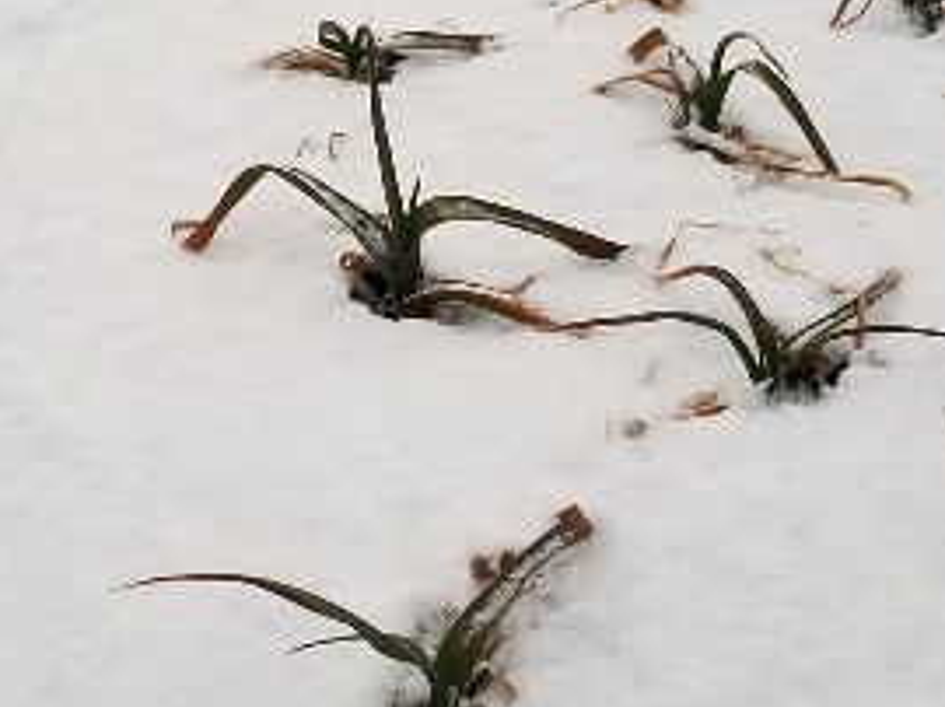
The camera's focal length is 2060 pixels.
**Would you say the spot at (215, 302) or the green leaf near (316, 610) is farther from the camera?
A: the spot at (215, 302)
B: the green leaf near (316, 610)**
A

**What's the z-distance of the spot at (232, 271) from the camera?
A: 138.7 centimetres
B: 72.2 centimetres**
A

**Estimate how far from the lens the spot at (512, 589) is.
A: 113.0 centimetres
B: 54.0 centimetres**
A

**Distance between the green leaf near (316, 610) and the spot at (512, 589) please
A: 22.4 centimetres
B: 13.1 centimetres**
B

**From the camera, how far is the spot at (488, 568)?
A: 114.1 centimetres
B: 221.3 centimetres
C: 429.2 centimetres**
A

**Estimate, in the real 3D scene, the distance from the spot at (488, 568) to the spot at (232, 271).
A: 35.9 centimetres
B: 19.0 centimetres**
A

